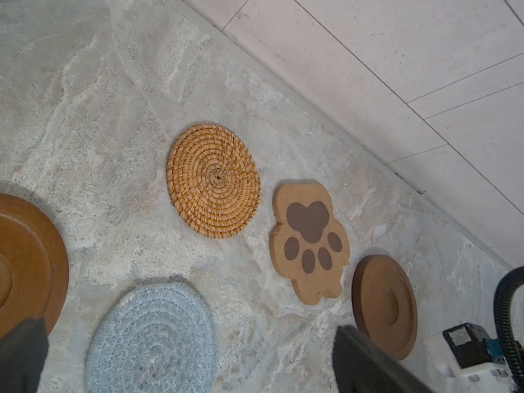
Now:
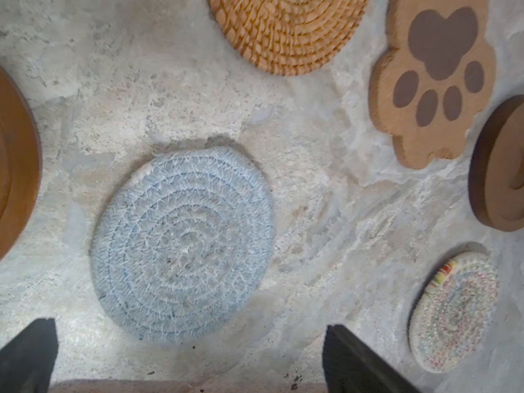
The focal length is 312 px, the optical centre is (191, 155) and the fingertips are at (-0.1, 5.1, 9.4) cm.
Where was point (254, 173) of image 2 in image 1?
[199, 301]
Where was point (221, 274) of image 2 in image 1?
[178, 385]
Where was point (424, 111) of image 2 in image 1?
[307, 263]
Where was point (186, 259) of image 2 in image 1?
[153, 369]
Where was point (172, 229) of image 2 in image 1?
[144, 342]
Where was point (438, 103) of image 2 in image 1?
[315, 258]
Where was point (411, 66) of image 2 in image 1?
[292, 234]
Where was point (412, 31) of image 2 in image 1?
[288, 214]
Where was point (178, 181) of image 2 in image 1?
[150, 305]
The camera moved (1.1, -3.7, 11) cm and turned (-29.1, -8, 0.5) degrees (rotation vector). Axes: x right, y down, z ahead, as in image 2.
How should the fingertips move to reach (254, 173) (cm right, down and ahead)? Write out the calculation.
In image 1: (199, 301)
Lens distortion: small, but non-square pixels can throw off triangulation
Estimated depth ≈ 17.6 cm
Right of the camera = (x - centre x) · depth / focal length = (254 - 191) · 17.6 / 312 = 3.6 cm
Down from the camera = (y - centre y) · depth / focal length = (173 - 155) · 17.6 / 312 = 1.0 cm
Offset = (right, down, depth) - fingertips = (3.6, 1.0, 17.6) - (-0.1, 5.1, 9.4) = (3.7, -4.1, 8.2) cm
Would the fingertips close on that exact spot? no
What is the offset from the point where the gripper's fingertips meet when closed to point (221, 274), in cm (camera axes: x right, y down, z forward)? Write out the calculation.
In image 1: (178, 385)
Lens distortion: small, but non-square pixels can throw off triangulation
Estimated depth ≈ 18.0 cm
Right of the camera ≈ 1.8 cm
Down from the camera ≈ 6.4 cm
Offset = (right, down, depth) - fingertips = (1.8, 6.4, 18.0) - (-0.1, 5.1, 9.4) = (1.9, 1.3, 8.6) cm
Would the fingertips close on that exact spot? no
